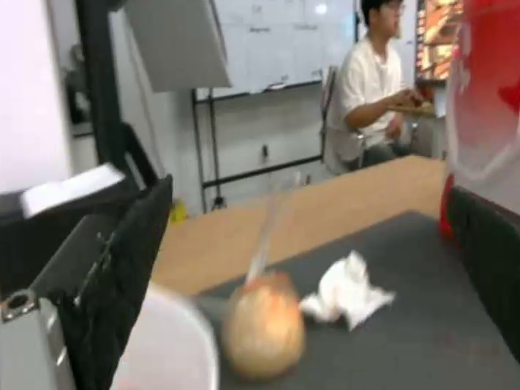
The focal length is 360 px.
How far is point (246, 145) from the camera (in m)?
3.21
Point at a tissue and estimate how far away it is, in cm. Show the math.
Position in the image: (345, 294)
Opposite edges: (319, 321), (368, 278)
Size in the image = sqrt((368 - 319)^2 + (321 - 278)^2) = 65 px
Actual size: about 7.7 cm
Depth = focal length * actual size / size in the image = 360 * 7.7 / 65 = 42.6 cm
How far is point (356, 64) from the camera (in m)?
2.16
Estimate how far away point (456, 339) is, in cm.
36.2
